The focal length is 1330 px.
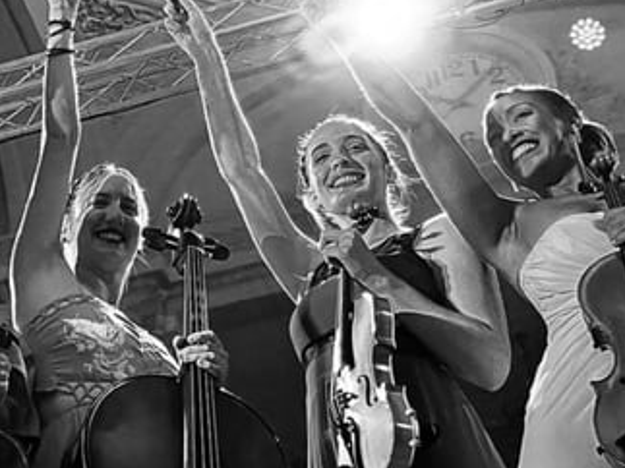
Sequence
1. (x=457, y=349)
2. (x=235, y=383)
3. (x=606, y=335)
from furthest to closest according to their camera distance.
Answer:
(x=235, y=383) → (x=457, y=349) → (x=606, y=335)

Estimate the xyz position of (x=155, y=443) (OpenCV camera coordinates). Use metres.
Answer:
(-0.26, 0.35, 2.20)

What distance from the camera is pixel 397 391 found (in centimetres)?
196

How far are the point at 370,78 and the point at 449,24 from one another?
2328mm

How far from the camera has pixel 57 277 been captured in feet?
8.73

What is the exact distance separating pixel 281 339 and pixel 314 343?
3.54 metres

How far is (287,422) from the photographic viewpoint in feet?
17.7

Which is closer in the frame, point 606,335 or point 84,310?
point 606,335

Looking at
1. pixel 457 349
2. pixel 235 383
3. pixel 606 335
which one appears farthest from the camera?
pixel 235 383

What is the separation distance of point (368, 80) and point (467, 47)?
12.2 feet

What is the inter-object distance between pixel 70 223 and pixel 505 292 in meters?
3.00

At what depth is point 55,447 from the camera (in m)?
2.33

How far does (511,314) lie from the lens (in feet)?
16.7

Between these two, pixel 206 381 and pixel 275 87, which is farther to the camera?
pixel 275 87

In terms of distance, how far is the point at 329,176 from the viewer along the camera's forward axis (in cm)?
256

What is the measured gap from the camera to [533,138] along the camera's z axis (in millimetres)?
2409

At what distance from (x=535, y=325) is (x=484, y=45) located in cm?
170

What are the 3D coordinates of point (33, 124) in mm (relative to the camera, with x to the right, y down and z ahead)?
(-1059, -417, 5013)

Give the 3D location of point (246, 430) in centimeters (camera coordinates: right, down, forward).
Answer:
(-11, 34, 229)

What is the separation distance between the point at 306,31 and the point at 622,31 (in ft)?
6.04

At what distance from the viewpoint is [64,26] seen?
2942 mm

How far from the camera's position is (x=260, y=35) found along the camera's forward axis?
4980 millimetres

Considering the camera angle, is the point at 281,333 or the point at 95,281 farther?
the point at 281,333
